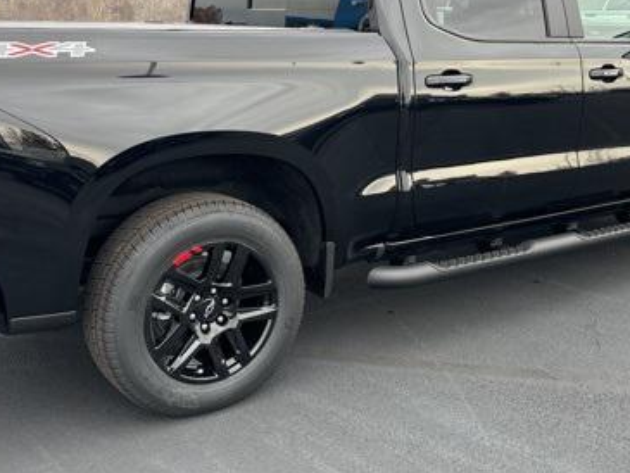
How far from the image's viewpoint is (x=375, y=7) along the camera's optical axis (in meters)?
3.63

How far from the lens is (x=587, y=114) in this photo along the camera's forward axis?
4.28m

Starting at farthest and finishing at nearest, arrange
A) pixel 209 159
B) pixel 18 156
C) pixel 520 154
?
pixel 520 154
pixel 209 159
pixel 18 156

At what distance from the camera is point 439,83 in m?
3.69

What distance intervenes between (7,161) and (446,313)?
8.12 feet

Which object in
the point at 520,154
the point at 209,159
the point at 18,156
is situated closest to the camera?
the point at 18,156

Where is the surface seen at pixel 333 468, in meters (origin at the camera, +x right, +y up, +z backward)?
(0.07, -0.80, -3.04)

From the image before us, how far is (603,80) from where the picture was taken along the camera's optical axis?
4.32m

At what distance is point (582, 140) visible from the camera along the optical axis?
4.30 meters

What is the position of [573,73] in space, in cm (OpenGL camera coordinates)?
(125, 79, -418)

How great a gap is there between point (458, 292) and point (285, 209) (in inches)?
61.5

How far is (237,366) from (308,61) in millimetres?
1232

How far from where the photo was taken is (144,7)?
3318cm

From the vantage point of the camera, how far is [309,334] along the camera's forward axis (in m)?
4.30

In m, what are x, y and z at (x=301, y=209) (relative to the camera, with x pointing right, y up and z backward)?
(-0.06, 0.11, -3.61)

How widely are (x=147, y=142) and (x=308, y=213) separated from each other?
829mm

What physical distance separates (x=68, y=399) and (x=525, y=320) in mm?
2243

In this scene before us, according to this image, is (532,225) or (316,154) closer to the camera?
(316,154)

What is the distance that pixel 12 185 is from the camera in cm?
284

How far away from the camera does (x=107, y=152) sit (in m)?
2.96

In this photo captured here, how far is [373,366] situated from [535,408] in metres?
0.76

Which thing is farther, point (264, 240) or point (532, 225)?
point (532, 225)
